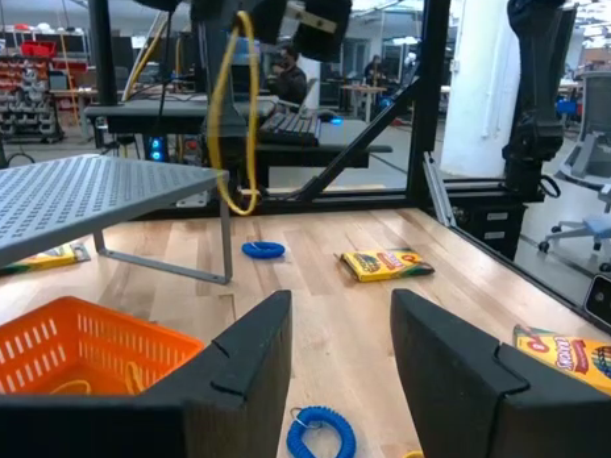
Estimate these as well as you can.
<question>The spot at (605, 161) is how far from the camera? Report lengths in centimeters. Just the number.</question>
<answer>248.2</answer>
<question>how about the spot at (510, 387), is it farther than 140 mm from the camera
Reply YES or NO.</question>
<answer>NO</answer>
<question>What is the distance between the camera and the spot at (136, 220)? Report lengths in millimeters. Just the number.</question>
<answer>711</answer>
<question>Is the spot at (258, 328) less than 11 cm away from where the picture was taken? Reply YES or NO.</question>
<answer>YES</answer>
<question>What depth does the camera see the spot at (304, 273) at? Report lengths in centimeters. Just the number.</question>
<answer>54.4</answer>
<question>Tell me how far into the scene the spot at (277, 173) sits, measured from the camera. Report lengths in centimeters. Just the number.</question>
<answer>111.2</answer>
